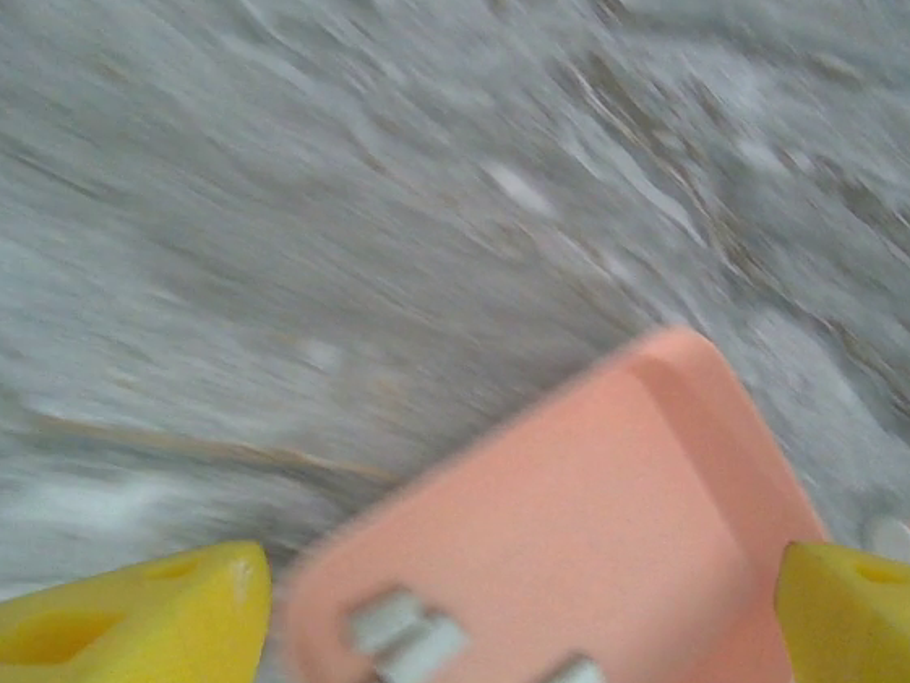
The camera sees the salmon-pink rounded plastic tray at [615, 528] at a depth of 25.6cm.
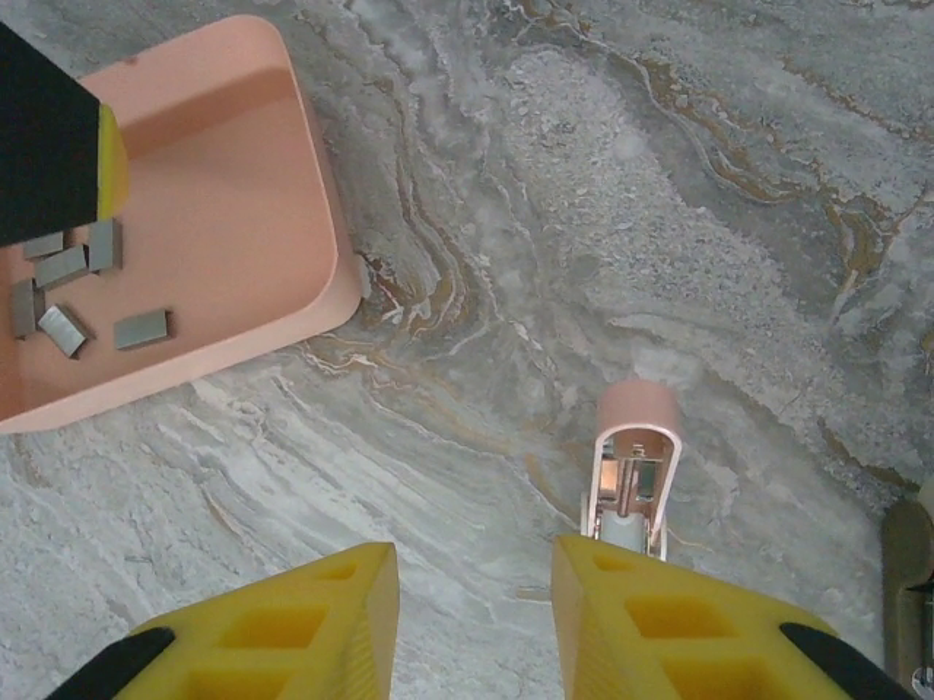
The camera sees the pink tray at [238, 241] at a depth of 25.5cm.
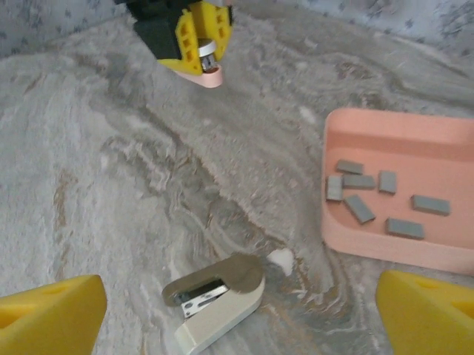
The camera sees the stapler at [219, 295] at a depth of 18.3cm.
